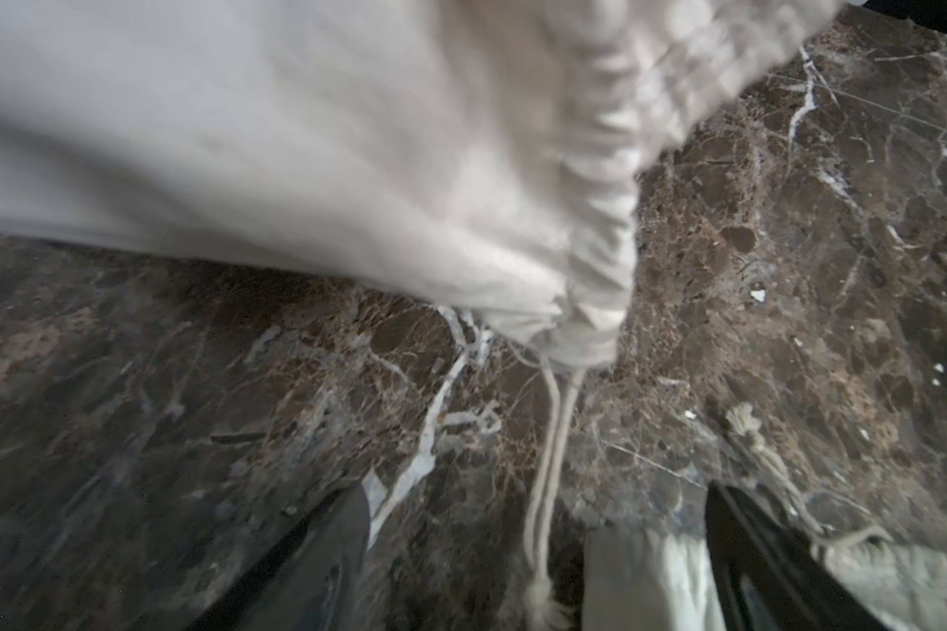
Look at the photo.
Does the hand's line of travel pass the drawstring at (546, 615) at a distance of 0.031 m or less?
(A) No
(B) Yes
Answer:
A
